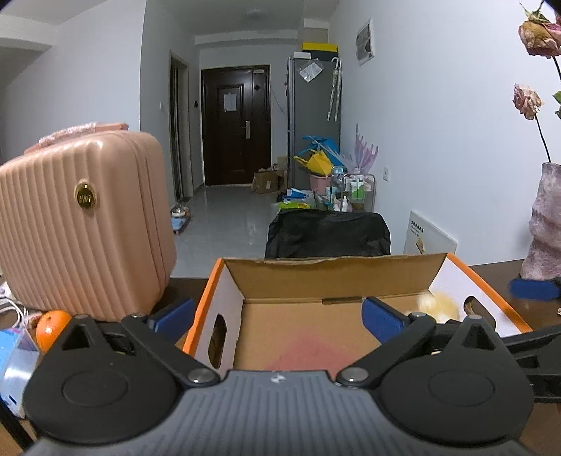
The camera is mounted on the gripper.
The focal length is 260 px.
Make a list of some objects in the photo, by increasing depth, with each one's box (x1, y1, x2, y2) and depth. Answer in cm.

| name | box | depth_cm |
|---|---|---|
| pink suitcase | [0, 124, 176, 321] | 22.2 |
| open cardboard box | [183, 254, 531, 377] | 32.4 |
| black chair | [265, 209, 390, 259] | 107.7 |
| white electrical panel | [404, 212, 458, 255] | 115.0 |
| white electrical panel | [356, 19, 374, 65] | 156.1 |
| yellow bag | [293, 150, 333, 176] | 234.4 |
| gray refrigerator | [288, 58, 340, 190] | 249.6 |
| small cardboard box | [252, 170, 286, 194] | 396.5 |
| brown door | [202, 66, 271, 185] | 407.5 |
| small cardboard box | [277, 155, 288, 170] | 433.7 |

